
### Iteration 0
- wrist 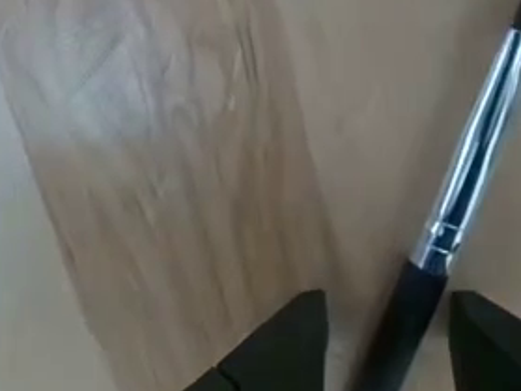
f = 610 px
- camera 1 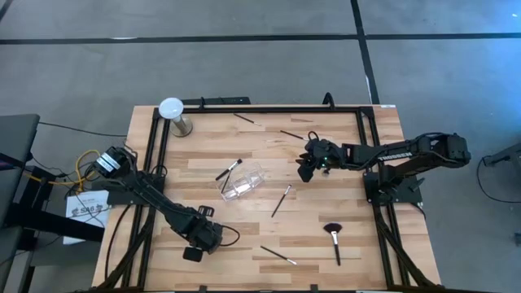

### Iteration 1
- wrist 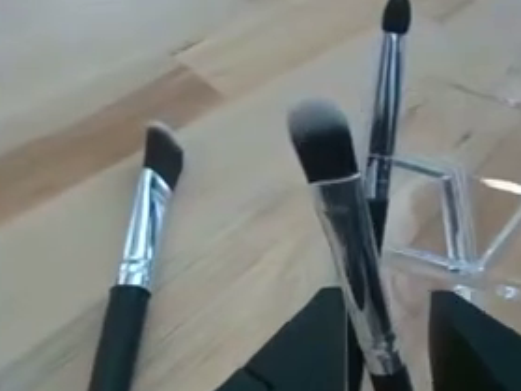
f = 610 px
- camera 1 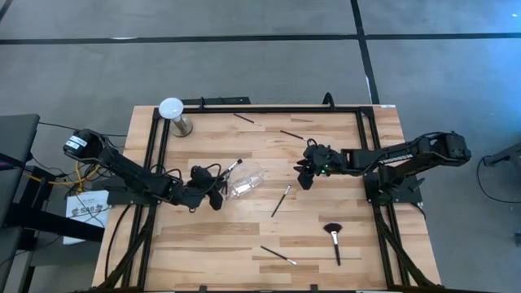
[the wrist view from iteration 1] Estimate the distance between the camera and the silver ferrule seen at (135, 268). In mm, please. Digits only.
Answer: 205

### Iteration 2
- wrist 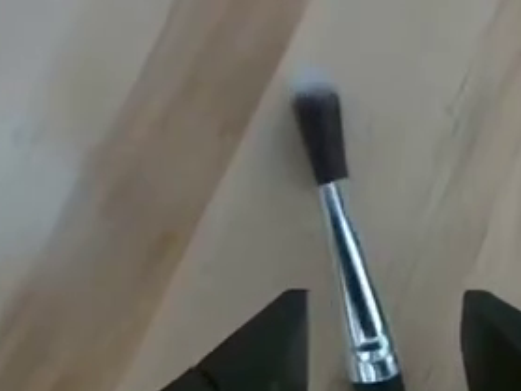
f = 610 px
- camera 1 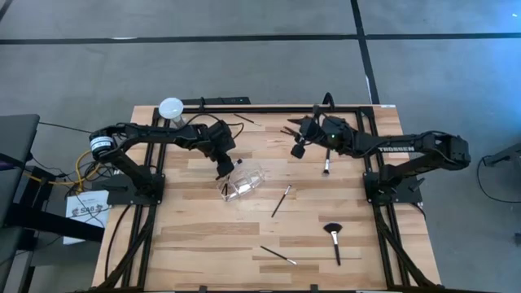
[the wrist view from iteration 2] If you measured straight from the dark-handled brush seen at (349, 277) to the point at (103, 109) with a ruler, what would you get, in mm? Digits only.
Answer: 68
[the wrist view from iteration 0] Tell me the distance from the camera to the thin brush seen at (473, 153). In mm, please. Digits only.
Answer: 98
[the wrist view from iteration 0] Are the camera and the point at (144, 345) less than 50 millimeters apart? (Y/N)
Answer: N
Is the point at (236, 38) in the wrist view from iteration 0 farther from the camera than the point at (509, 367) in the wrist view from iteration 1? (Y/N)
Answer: Y
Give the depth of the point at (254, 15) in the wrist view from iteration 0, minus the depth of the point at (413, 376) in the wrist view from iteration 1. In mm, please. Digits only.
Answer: -101
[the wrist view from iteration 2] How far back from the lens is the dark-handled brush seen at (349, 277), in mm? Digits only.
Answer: 143
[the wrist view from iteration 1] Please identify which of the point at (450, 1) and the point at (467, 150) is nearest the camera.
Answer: point at (467, 150)
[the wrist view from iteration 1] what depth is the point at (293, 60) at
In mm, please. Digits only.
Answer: 301
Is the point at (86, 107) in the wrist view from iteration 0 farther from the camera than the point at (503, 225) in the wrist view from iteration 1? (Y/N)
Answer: N
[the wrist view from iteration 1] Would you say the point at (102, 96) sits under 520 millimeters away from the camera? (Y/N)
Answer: Y
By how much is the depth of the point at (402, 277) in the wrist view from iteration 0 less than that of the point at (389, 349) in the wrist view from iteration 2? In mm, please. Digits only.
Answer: 37
